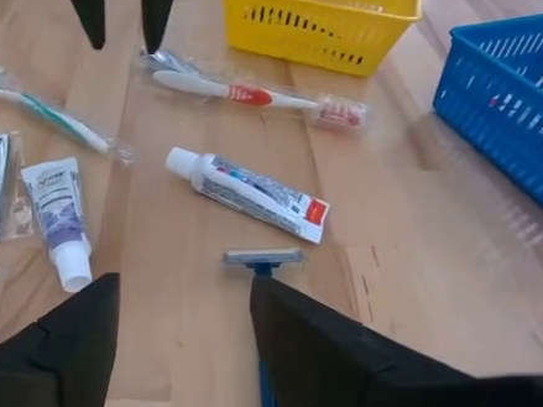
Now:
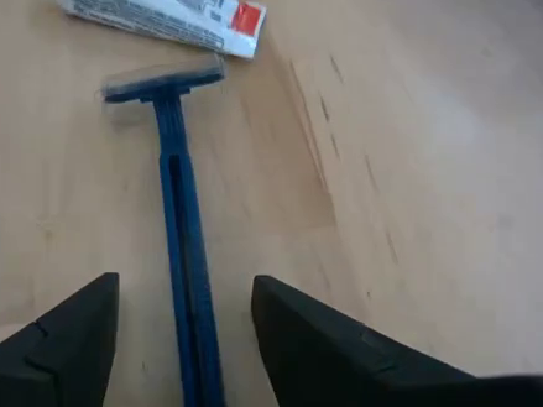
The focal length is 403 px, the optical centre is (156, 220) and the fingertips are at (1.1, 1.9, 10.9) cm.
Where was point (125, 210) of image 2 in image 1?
[231, 337]
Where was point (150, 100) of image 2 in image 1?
[252, 267]
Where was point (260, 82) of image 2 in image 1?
[323, 260]
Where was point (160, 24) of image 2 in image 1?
[259, 211]
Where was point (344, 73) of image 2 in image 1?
[381, 261]
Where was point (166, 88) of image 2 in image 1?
[263, 264]
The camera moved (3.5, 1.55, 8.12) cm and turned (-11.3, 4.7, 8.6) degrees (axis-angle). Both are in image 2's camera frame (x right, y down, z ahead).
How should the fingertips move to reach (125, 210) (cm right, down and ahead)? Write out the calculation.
In image 1: (231, 337)
Lens distortion: small
Without the rotation = (231, 337) rotated by (11.3, -4.7, -8.6) degrees = (205, 244)
Parallax in x = 205 - 125 = 80 px
Pixels from centre = 205 - 156 = 49 px
Depth = (focal length * move right - pixels from centre * move ahead) / parallax = (403 * 3.5 - 49 * 8.12) / 80 = (1410.5 - 397.88) / 80 = 1012.62 / 80 = 12.7 cm
Right of the camera = (x - centre x) * depth / focal length = (125 - 156) * 12.7 / 403 = -1.0 cm
Down from the camera = (y - centre y) * depth / focal length = (210 - 220) * 12.7 / 403 = -0.3 cm
Offset = (right, down, depth) - fingertips = (-1.0, -0.3, 12.7) - (1.1, 1.9, 10.9) = (-2.1, -2.2, 1.8) cm
Between the fingers? no
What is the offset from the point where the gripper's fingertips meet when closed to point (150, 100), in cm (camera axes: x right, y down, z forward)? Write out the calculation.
In image 1: (252, 267)
Lens distortion: small
Without the rotation = (252, 267) rotated by (11.3, -4.7, -8.6) degrees = (218, 175)
Parallax in y = 175 - 100 = 75 px
Pixels from centre = 175 - 220 = -45 px
Depth = (focal length * move down - pixels from centre * move ahead) / parallax = (403 * 1.55 - (-45) * 8.12) / 75 = (624.65 - (-365.4)) / 75 = 990.05 / 75 = 13.2 cm
Right of the camera = (x - centre x) * depth / focal length = (150 - 156) * 13.2 / 403 = -0.2 cm
Down from the camera = (y - centre y) * depth / focal length = (100 - 220) * 13.2 / 403 = -3.9 cm
Offset = (right, down, depth) - fingertips = (-0.2, -3.9, 13.2) - (1.1, 1.9, 10.9) = (-1.3, -5.8, 2.3) cm
Between the fingers? no
